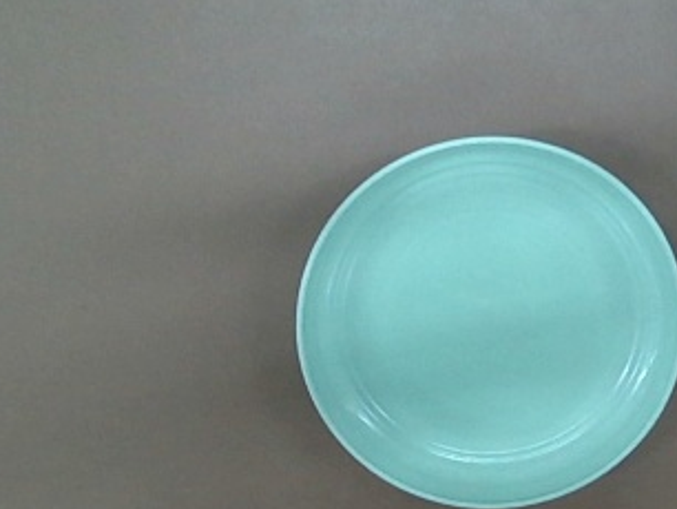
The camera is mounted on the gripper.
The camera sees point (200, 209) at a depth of 18.1 inches.
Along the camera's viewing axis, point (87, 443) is 19.5 inches out.
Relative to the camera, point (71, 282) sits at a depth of 18.8 inches.
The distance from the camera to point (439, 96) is 17.0 inches.
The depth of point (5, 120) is 18.2 inches.
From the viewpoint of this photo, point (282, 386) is 18.7 inches away.
